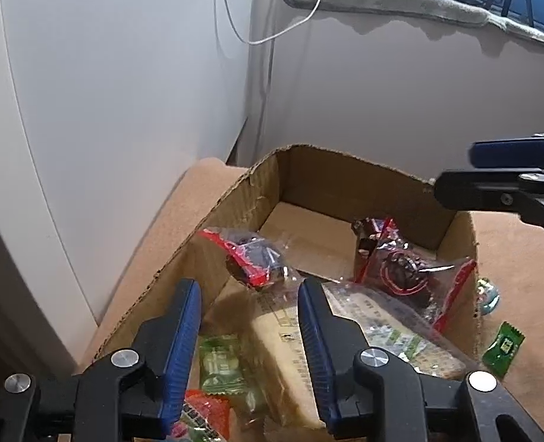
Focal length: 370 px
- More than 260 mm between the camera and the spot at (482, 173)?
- No
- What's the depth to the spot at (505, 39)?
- Around 576 mm.
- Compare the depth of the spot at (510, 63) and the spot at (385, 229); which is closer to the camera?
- The spot at (385, 229) is nearer the lens.
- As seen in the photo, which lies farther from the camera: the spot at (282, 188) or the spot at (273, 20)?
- the spot at (273, 20)
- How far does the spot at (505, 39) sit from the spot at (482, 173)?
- I get 681 mm.
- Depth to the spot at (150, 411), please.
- Estimated at 68 mm.
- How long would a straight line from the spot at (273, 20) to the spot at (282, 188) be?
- Just about 465 mm.
